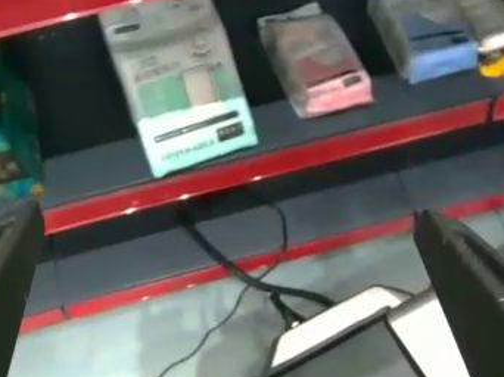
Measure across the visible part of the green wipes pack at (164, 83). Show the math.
True size ~ 16.7 cm
Edges: (127, 96), (233, 60)
Size in the image = sqrt((233 - 127)**2 + (96 - 60)**2) = 112 px
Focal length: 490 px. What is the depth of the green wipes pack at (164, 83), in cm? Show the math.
Distance from the camera = focal length * true size / size in the image = 490 * 16.7 / 112 = 73.1 cm
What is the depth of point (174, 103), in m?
0.724
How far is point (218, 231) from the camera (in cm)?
111.3
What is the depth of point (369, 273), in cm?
120.8
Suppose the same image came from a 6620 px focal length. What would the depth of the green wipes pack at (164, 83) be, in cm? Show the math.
Distance from the camera = focal length * true size / size in the image = 6620 * 16.7 / 112 = 987.1 cm
